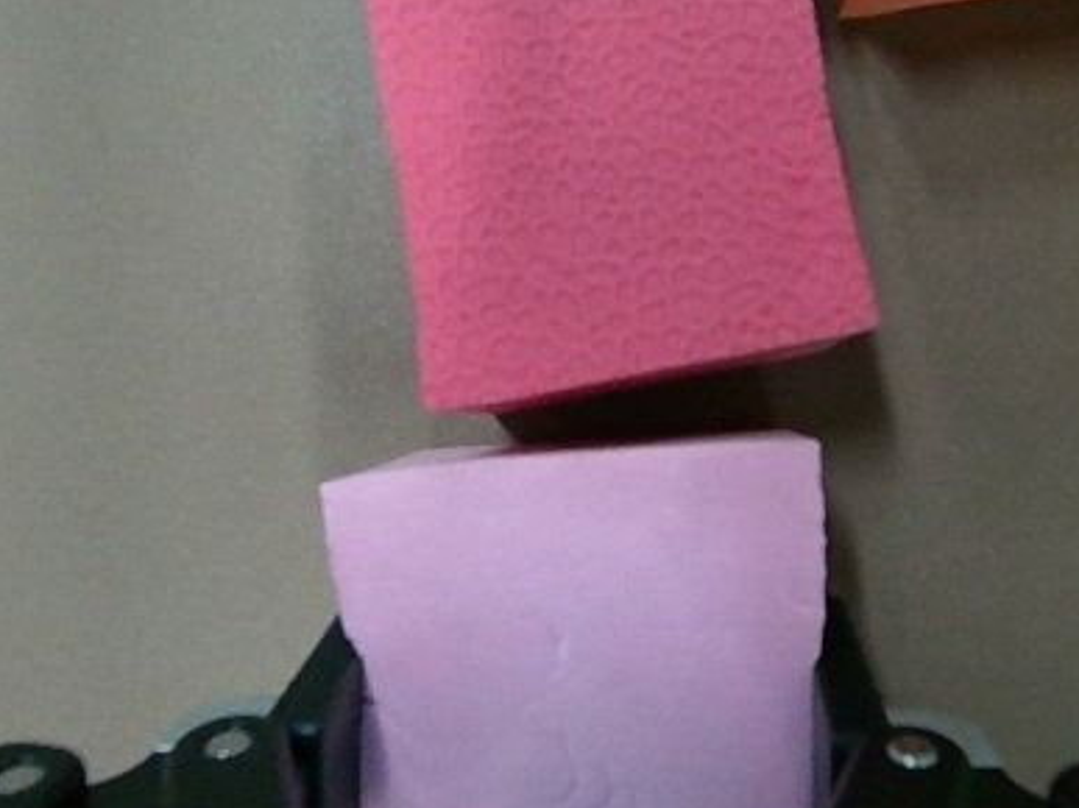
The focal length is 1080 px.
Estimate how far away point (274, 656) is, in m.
0.191
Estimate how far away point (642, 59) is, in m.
0.144
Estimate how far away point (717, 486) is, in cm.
13.3
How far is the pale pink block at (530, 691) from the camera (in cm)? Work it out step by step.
Real span ≈ 5.4 cm
Edges: (370, 700), (810, 677)
Span in the image = √((810 - 370)² + (700 - 677)²) = 441 px
Distance from the camera = focal length · real span / span in the image = 1080 · 5.4 / 441 = 13.2 cm
